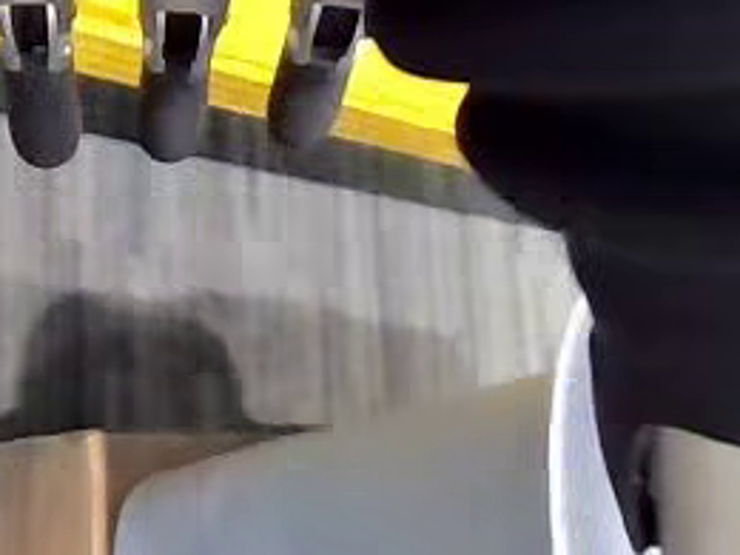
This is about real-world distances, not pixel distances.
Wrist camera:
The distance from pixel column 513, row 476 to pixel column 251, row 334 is 486 mm.
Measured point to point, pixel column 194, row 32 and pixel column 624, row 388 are 109 mm apart.
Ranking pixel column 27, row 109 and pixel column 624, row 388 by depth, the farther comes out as pixel column 27, row 109.
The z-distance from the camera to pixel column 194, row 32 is 158 mm.
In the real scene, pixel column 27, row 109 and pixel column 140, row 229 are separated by 551 mm, point to point.
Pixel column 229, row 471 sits 441 mm from the camera.
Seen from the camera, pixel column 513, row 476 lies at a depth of 295 mm.
